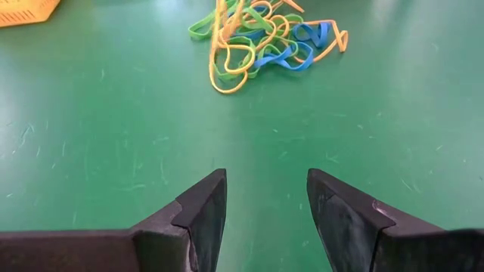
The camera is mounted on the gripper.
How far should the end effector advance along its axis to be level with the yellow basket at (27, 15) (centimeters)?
26.2 cm

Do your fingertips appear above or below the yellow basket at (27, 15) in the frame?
Below

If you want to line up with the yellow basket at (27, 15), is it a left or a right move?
Left

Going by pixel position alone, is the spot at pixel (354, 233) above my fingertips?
No

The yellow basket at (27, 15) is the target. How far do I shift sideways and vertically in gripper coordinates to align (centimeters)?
30.0 cm left, 9.9 cm up

